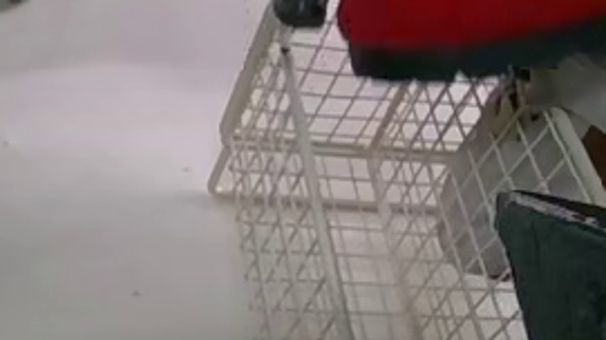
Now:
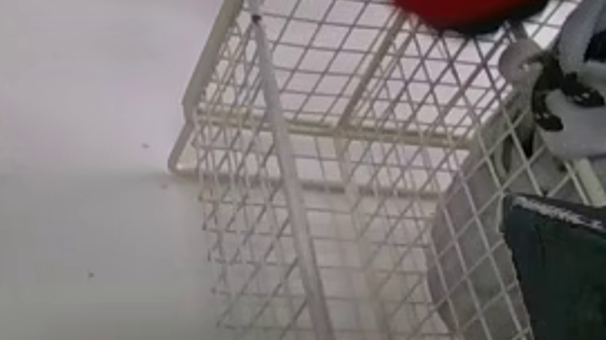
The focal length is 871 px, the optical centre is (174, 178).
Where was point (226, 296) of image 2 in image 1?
[263, 312]
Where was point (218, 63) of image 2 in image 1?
[252, 92]
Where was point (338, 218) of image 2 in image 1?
[372, 236]
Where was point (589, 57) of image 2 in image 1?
moved
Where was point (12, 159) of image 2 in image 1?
[59, 186]
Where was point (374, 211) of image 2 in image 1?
[405, 229]
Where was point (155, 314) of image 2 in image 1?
[195, 330]
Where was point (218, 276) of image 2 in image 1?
[254, 293]
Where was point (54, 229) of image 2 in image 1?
[99, 251]
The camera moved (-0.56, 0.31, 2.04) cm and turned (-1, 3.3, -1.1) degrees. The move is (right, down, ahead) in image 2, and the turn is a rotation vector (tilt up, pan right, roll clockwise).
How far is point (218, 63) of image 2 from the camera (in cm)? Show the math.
Match in image 1: (252, 92)
Lens distortion: small
With the camera's turn undone = (252, 92) rotated by (1, -3.3, 1.1) degrees = (204, 78)
Disparity in y = 78 − 63 = 15 px
Pixels from centre = 78 − 178 = -100 px
Depth = (focal length × move down − pixels from centre × move ahead) / disparity = (871 × 0.31 − (-100) × 2.04) / 15 = (270.01 − (-204)) / 15 = 474.01 / 15 = 31.6 cm
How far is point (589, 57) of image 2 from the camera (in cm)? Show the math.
Match in image 1: it moved, so can't triangulate
Depth ≈ 22.3 cm
